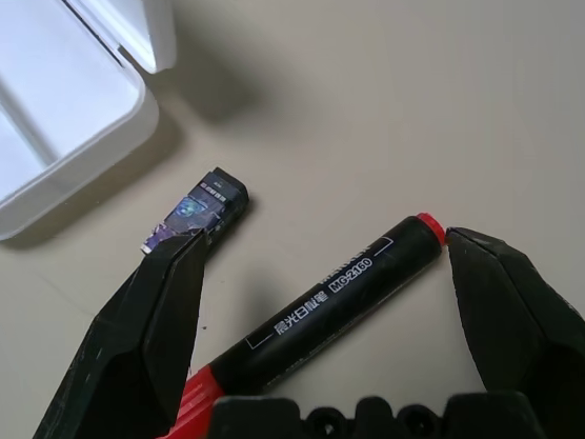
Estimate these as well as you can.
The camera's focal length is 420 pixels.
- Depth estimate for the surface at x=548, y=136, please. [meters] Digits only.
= 0.174
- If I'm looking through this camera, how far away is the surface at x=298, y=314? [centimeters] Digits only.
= 13.6
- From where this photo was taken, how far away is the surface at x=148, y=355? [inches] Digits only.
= 3.1
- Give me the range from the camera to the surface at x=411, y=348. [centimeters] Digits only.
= 14.2
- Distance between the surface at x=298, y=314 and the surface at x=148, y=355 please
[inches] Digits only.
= 2.6
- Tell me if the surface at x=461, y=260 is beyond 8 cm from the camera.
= yes
